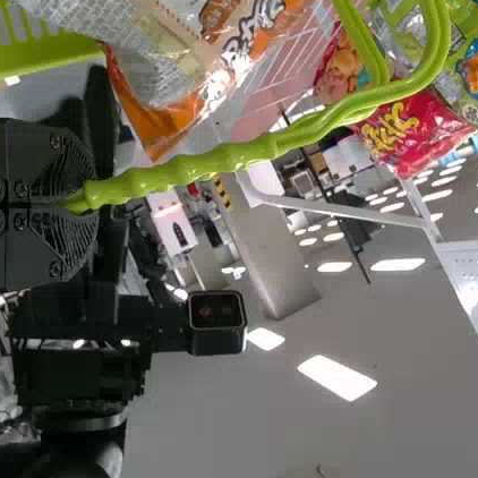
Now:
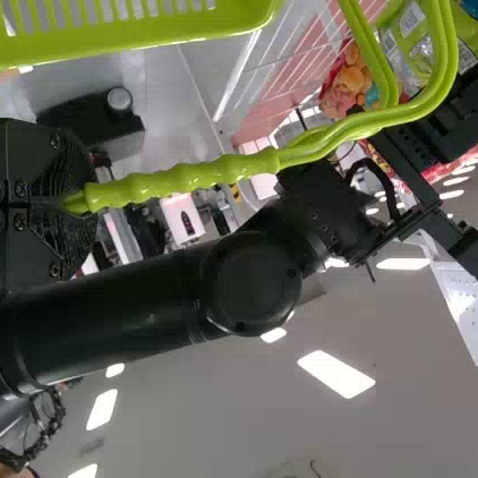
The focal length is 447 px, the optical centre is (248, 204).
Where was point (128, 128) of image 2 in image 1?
[119, 136]
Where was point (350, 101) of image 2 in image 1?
[343, 84]
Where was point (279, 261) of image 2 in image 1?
moved
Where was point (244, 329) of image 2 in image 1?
moved
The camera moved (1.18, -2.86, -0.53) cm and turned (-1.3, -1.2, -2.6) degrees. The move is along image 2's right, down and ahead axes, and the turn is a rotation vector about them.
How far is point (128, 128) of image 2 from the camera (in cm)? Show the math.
In image 1: (119, 136)
Lens distortion: small
With the camera's turn undone = (119, 136) rotated by (1.3, 1.2, 2.6) degrees = (132, 120)
Disparity in y = 120 - 128 = -8 px, too small to triangulate
Depth ≈ 258.4 cm
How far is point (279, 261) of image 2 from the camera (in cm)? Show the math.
In image 1: it moved, so can't triangulate
Depth ≈ 31.4 cm
